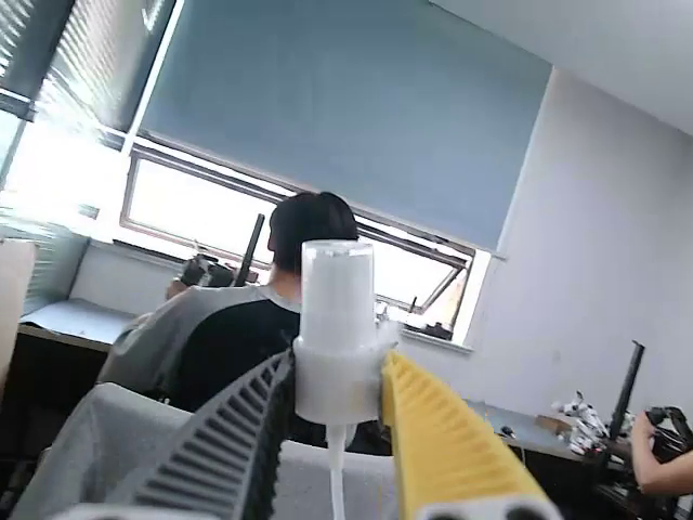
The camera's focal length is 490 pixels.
| range to the surface at (287, 178) | 2.3 m |
| shallower of the surface at (213, 170) and the surface at (635, 285) | The surface at (213, 170) |
| the surface at (523, 56) ↔ the surface at (635, 285) distance | 1.5 m |
| depth of the surface at (419, 78) | 2.4 m |
| the surface at (523, 56) vs the surface at (290, 34) nearer | The surface at (290, 34) |
| range to the surface at (446, 129) | 2.5 m |
